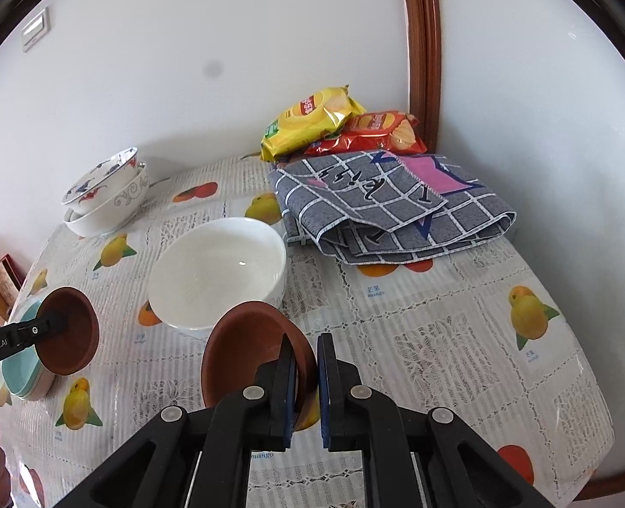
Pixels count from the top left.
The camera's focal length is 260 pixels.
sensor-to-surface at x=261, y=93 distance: 18in
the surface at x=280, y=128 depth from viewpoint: 16in
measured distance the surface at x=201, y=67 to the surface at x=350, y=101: 12in
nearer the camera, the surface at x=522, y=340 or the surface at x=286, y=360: the surface at x=286, y=360
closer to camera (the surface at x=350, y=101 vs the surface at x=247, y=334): the surface at x=247, y=334
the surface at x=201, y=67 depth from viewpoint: 15in
